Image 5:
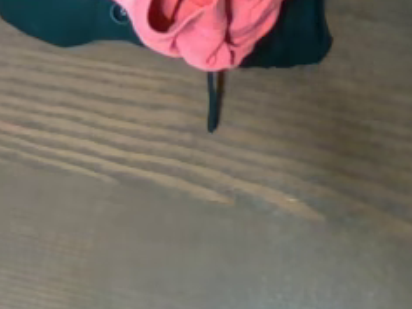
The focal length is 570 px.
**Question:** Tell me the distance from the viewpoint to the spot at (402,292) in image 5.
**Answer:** Around 12.7 inches

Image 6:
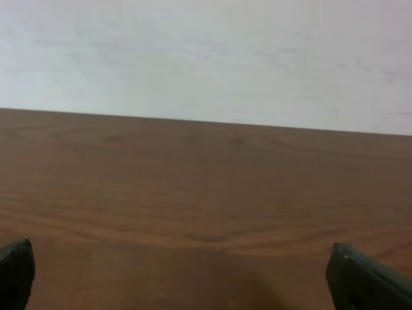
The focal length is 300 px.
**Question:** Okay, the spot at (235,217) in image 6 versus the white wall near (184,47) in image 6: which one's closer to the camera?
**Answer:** The spot at (235,217) in image 6

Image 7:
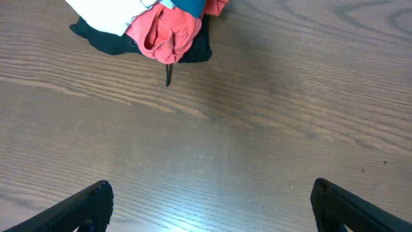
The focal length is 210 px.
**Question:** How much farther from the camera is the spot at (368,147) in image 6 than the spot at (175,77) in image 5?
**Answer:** 7.1 inches

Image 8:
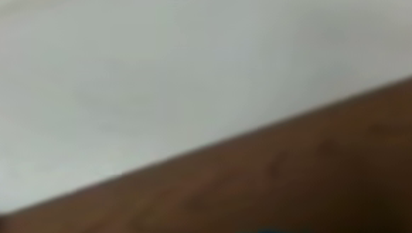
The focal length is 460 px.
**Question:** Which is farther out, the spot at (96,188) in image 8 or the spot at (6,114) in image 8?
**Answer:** The spot at (96,188) in image 8

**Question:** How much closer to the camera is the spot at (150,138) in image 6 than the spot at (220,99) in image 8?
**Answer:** 6.9 inches

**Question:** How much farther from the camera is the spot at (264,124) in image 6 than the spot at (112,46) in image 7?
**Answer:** 11.0 inches

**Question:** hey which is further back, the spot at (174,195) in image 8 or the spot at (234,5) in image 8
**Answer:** The spot at (174,195) in image 8

